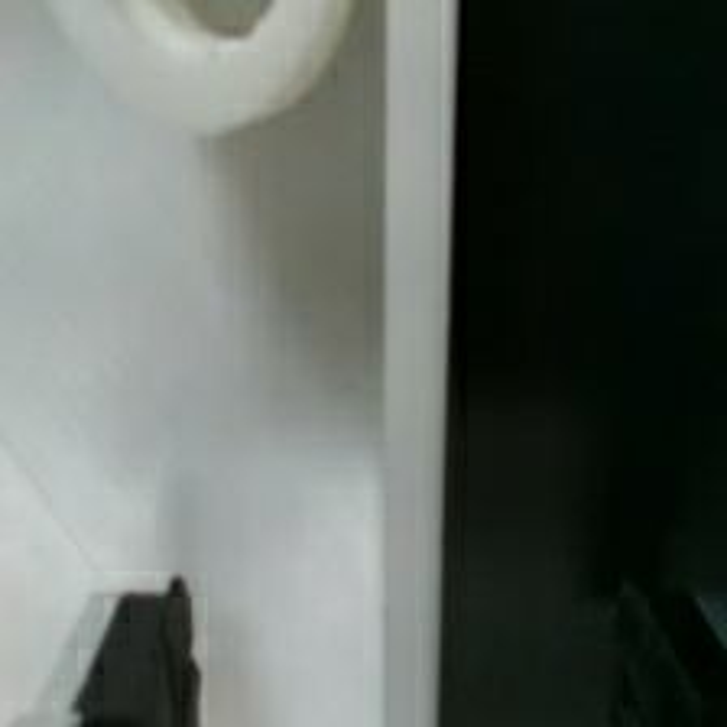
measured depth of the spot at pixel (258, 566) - 9.4 cm.
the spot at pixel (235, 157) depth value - 8.1 cm.
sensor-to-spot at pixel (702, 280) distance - 8.1 cm.
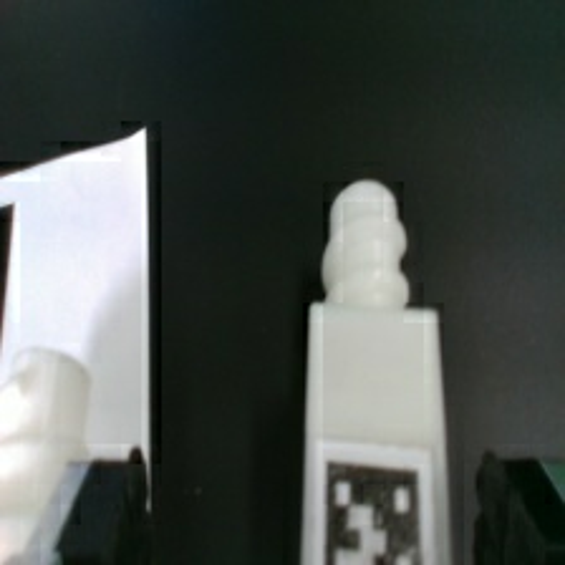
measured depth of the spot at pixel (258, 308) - 13.4 cm.
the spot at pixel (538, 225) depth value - 13.7 cm.
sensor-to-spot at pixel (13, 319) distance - 13.8 cm.
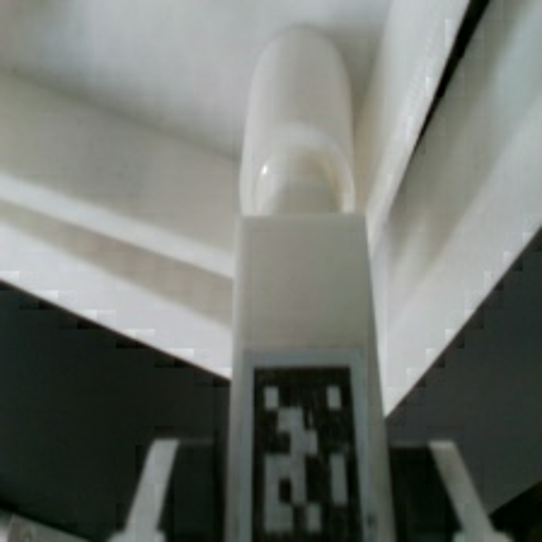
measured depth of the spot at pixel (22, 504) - 33.5 cm.
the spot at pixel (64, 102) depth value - 12.7 cm.
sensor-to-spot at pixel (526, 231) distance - 10.9 cm.
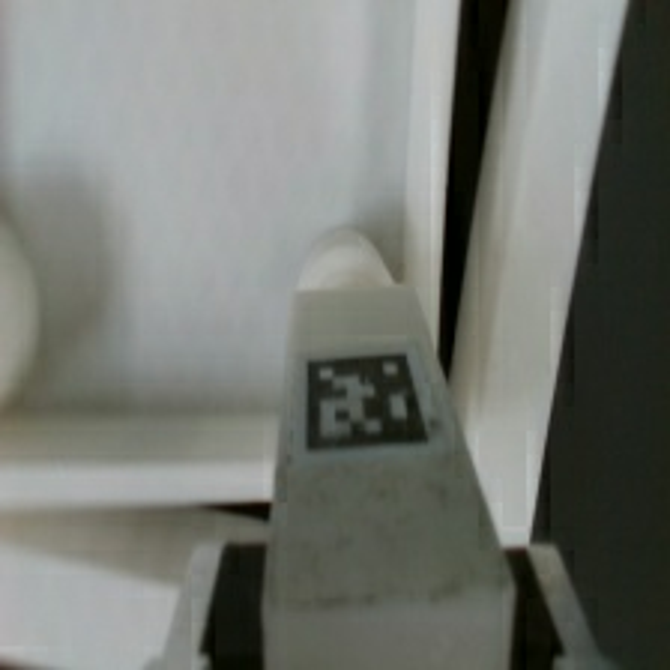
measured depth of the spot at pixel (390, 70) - 14.8 cm.
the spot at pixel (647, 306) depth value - 16.3 cm.
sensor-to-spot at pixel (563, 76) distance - 12.6 cm.
